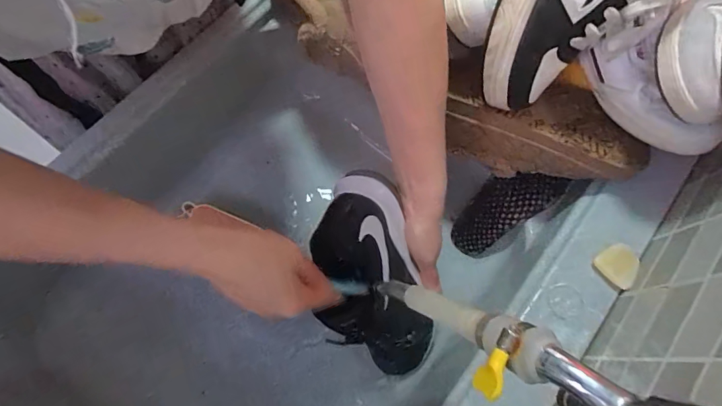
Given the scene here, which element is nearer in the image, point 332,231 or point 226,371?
point 332,231

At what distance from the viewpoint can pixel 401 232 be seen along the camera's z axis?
0.454 meters

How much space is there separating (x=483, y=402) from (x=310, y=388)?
251 mm

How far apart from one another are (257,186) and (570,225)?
42.2cm

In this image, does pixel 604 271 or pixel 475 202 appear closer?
pixel 604 271

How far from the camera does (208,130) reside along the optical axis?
0.581m

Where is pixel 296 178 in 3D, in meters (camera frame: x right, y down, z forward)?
(-0.099, -0.038, 0.658)

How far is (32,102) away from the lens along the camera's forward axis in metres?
0.481

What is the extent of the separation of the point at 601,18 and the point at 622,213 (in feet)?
0.704

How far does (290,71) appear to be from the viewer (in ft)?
1.996

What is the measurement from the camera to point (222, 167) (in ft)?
1.986

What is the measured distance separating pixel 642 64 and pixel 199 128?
515 millimetres

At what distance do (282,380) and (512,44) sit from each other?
48.6 centimetres

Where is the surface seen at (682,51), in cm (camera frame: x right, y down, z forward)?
(27.5, -13.0, 36.4)

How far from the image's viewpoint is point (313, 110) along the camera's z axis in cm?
64.2

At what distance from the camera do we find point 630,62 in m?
0.416

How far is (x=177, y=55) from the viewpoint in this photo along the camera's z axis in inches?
20.56

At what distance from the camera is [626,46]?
411mm

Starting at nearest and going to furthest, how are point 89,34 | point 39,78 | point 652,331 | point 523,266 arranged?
point 89,34 → point 652,331 → point 39,78 → point 523,266

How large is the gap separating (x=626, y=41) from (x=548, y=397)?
1.139 ft

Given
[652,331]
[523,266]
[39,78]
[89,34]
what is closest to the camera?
[89,34]

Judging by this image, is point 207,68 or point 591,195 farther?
point 207,68

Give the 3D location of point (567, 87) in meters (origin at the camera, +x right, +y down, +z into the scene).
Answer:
(0.229, -0.129, 0.473)
